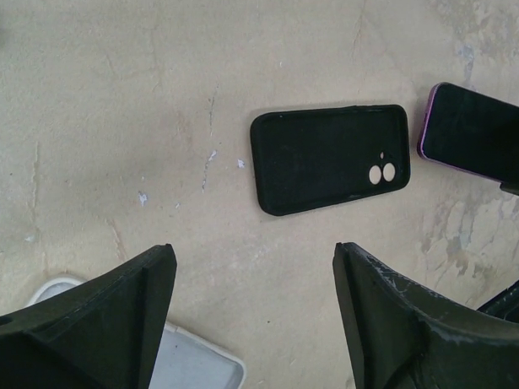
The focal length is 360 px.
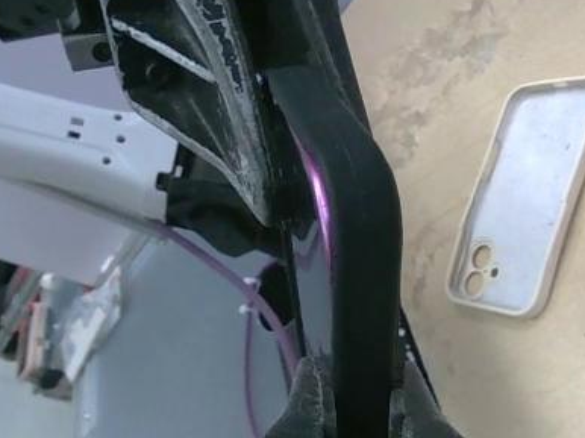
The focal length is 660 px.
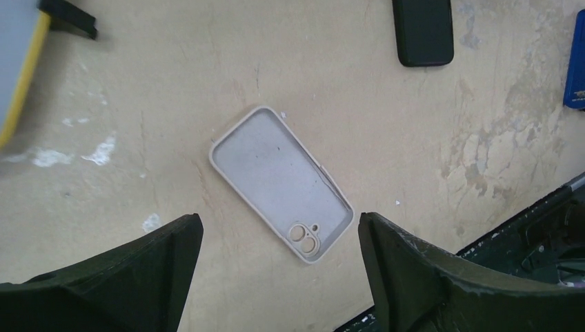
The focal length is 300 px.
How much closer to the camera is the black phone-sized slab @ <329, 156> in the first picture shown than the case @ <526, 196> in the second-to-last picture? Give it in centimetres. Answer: 11.7cm
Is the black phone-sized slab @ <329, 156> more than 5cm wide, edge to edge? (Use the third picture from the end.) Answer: Yes
